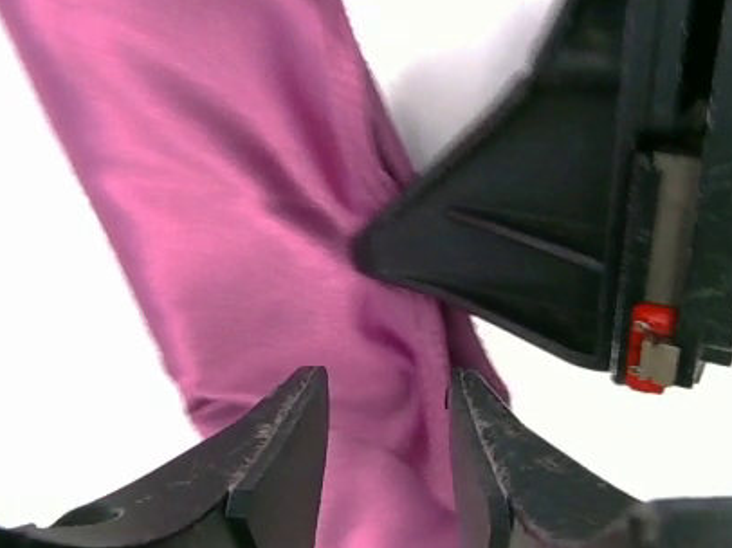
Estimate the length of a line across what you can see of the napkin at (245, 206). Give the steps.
True span ≈ 8.5 cm
Edges: (121, 267), (395, 134)
Span in the image = √((395 − 121)² + (267 − 134)²) = 305 px
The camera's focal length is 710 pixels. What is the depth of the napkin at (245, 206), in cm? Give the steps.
Depth = focal length × true span / span in the image = 710 × 8.5 / 305 = 19.8 cm
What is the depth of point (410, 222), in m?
0.180
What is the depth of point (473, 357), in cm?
22.4
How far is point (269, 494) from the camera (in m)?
0.091
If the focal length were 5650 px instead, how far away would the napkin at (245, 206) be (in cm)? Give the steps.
Depth = focal length × true span / span in the image = 5650 × 8.5 / 305 = 157.5 cm
